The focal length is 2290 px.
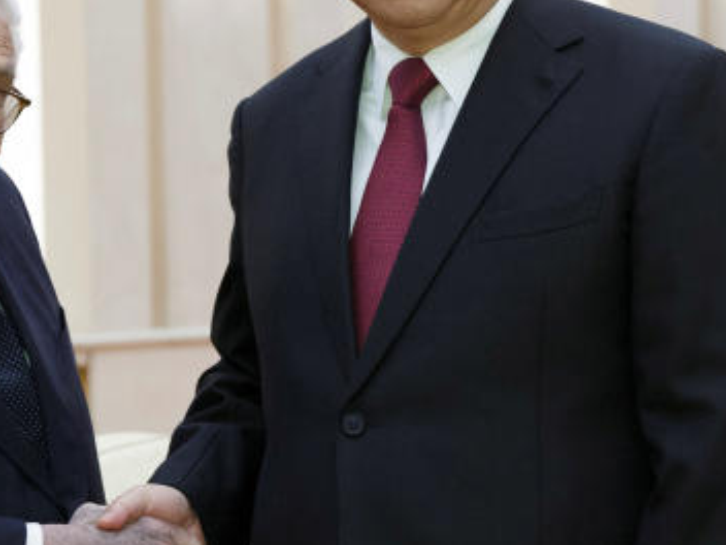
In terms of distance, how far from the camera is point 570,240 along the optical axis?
6.85ft

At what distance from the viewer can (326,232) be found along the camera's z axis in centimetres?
221

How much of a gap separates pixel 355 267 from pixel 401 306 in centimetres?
11

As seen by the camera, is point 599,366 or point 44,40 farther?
point 44,40

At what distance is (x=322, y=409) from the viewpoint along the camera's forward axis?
217 cm

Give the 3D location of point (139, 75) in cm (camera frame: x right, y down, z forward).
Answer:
(-86, -75, 872)

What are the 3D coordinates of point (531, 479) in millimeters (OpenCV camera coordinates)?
(152, 188, 2083)

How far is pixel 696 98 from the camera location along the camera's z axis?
212cm

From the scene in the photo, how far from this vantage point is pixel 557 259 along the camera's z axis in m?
2.09

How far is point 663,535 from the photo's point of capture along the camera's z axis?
2.04 m

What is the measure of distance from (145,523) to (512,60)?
585mm

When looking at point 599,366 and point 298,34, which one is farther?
point 298,34

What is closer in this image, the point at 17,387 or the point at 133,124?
the point at 17,387

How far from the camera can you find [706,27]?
1072 cm

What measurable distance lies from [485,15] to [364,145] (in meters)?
0.18

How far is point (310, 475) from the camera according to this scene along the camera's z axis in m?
2.18

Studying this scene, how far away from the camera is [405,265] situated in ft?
6.95

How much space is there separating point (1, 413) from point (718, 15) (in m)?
8.82

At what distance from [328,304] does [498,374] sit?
19 centimetres

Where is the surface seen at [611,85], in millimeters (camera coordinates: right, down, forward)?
(232, -174, 2149)

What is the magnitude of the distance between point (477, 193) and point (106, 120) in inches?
260
